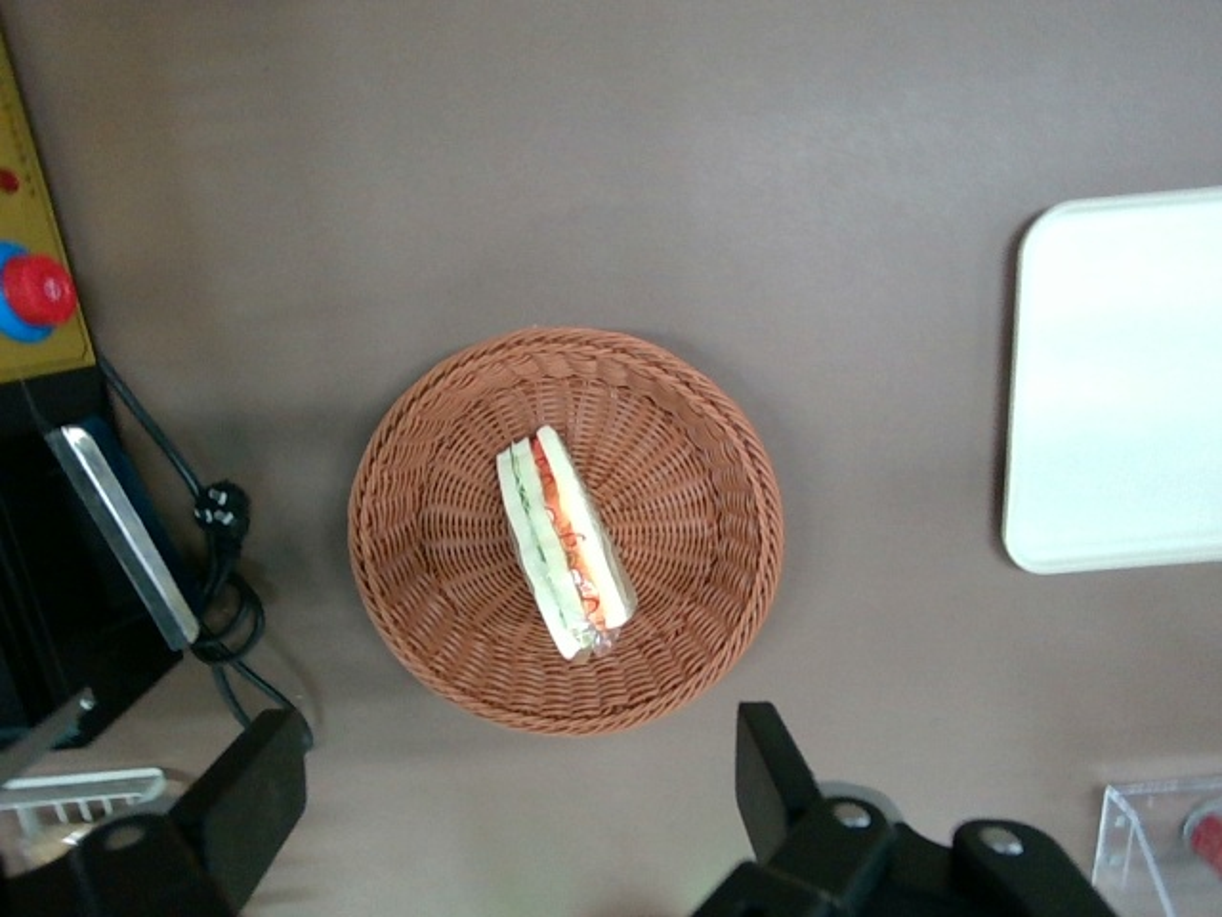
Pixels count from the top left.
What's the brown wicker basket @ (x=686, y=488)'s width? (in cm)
28.9cm
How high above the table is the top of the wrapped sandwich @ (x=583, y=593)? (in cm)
12.9cm
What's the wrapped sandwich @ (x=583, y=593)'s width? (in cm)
5.5cm
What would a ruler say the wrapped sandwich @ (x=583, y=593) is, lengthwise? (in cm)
15.0cm
